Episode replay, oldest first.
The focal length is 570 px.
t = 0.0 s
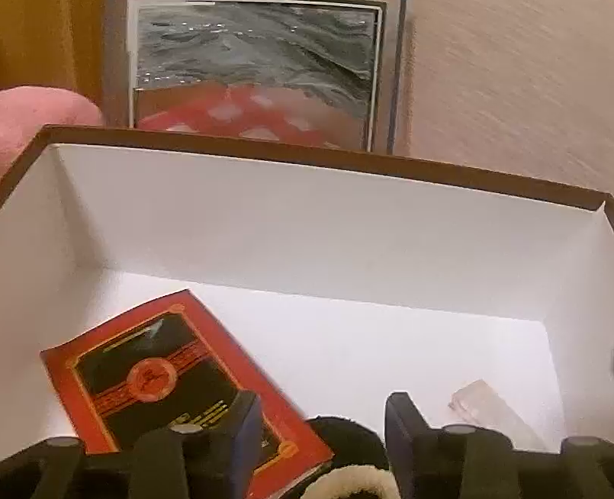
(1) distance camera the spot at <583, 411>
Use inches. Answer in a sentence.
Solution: It's roughly 11.9 in from the lens.
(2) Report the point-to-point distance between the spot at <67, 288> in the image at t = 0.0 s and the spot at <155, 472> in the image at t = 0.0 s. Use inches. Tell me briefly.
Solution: Somewhere around 12.0 in.
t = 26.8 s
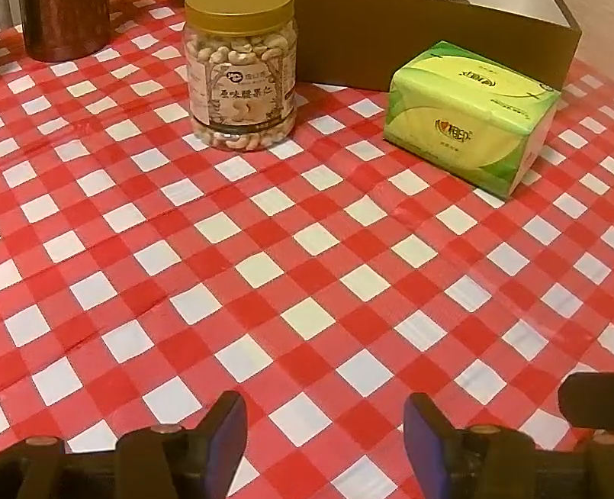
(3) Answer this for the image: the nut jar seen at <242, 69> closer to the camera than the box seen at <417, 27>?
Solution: yes
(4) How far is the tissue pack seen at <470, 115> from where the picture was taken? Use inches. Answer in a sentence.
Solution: The depth is 17.8 in.
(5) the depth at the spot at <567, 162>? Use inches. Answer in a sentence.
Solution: That's 21.3 in.
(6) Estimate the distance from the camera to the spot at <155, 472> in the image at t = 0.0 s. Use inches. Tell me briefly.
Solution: Maybe 3.3 in.
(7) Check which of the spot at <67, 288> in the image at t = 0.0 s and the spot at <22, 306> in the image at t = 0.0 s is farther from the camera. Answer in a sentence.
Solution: I'd go with the spot at <67, 288> in the image at t = 0.0 s.
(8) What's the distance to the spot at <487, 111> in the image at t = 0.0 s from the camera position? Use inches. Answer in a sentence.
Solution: It's roughly 16.0 in from the lens.
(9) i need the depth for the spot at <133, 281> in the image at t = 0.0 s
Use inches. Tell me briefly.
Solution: Roughly 15.0 in.
